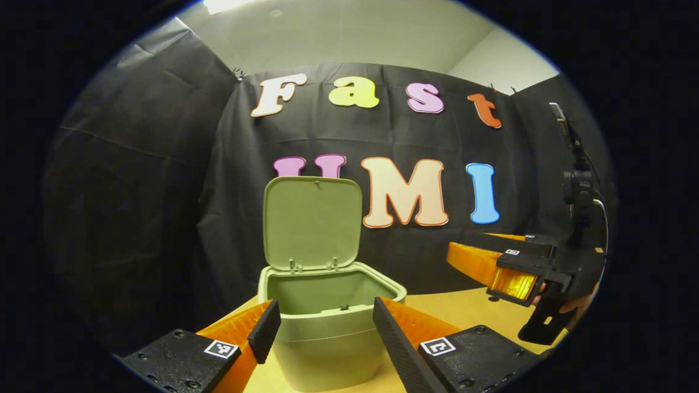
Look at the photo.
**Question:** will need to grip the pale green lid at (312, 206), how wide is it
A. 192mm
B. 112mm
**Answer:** A. 192mm

